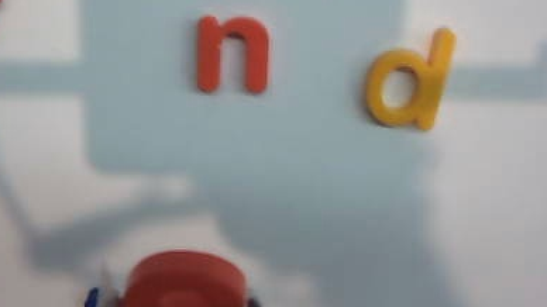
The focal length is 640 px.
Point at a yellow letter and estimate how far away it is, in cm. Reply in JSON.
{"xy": [430, 75], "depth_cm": 19.5}
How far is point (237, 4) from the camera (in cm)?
19.6
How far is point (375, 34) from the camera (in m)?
0.20
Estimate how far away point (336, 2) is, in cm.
19.5
